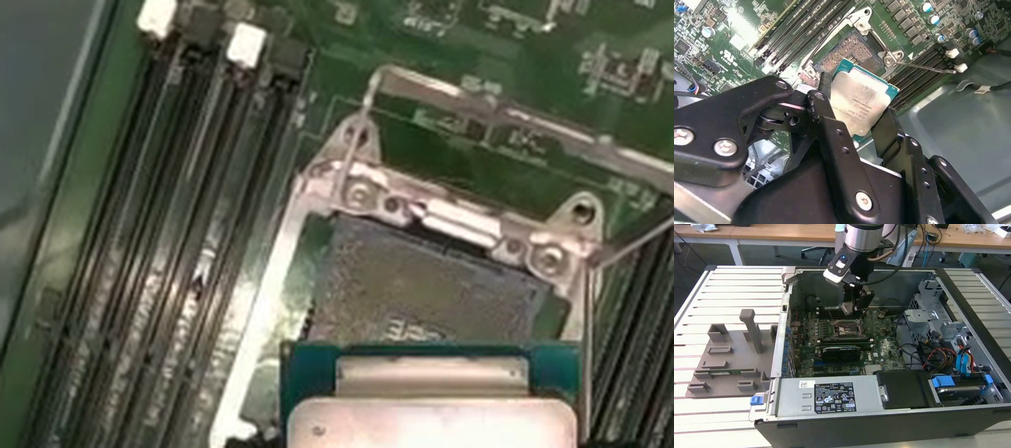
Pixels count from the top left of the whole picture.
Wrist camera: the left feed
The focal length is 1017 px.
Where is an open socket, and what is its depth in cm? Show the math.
Position in the image: (442, 259)
Edge pixels: (315, 273), (556, 334)
Apparent size = sqrt((556 - 315)^2 + (334 - 273)^2) = 249 px
True size ≈ 5.9 cm
Distance from the camera = focal length * true size / apparent size = 1017 * 5.9 / 249 = 24.1 cm
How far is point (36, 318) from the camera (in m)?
0.242
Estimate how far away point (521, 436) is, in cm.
14.3
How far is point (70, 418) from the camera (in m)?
0.243
